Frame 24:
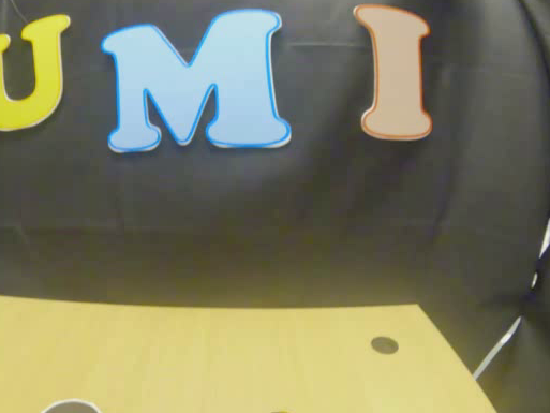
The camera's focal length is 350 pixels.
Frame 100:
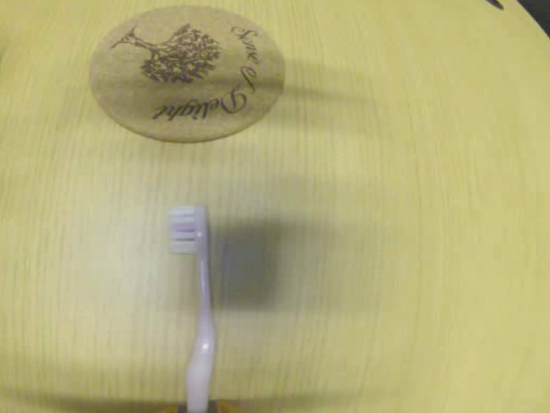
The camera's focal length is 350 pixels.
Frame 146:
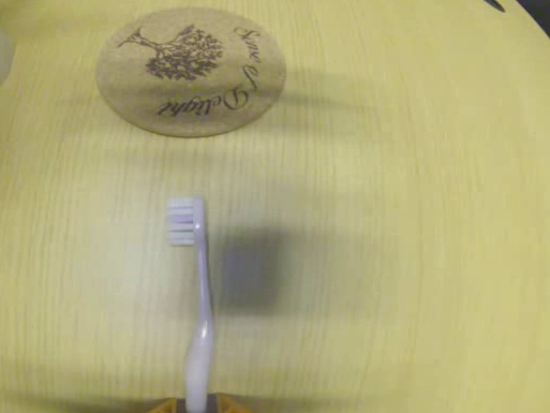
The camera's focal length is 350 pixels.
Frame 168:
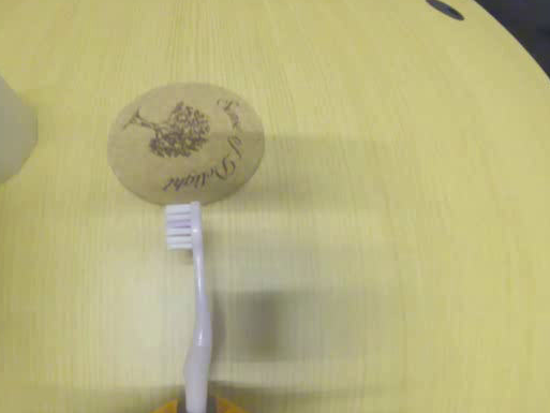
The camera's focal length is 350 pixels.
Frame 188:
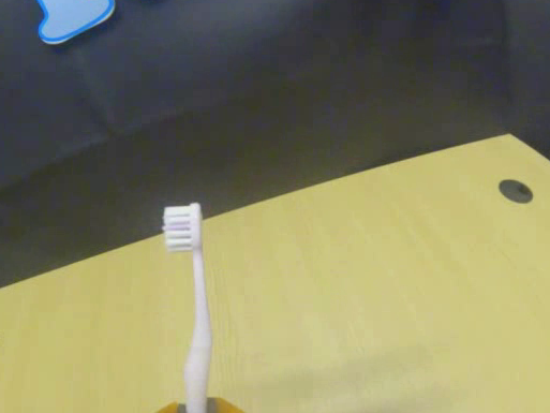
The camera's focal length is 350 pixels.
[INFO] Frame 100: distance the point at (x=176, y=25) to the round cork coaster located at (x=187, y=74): 4.4 cm
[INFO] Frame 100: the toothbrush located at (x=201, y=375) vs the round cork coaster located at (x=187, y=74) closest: The toothbrush
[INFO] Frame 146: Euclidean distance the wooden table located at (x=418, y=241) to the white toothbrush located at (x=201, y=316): 11.3 cm
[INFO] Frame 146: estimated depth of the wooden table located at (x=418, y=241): 16.8 cm
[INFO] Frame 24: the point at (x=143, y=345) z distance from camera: 53.1 cm
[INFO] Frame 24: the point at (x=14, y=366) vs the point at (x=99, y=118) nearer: The point at (x=14, y=366)
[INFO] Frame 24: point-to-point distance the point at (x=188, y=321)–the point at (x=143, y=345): 11.2 cm
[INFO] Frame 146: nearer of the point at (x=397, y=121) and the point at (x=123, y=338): The point at (x=123, y=338)
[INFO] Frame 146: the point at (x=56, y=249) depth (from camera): 13.2 cm
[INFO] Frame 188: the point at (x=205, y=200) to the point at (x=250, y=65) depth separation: 12.1 cm
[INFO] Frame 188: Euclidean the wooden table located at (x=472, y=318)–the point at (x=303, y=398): 19.0 cm
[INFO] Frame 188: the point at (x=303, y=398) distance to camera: 26.8 cm
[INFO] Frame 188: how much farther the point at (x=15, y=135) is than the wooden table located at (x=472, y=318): 9.7 cm
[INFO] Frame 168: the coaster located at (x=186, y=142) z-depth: 21.1 cm
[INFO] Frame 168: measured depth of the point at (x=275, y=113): 23.0 cm
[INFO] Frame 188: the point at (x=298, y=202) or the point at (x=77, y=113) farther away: The point at (x=298, y=202)
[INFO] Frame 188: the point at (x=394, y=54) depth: 41.7 cm
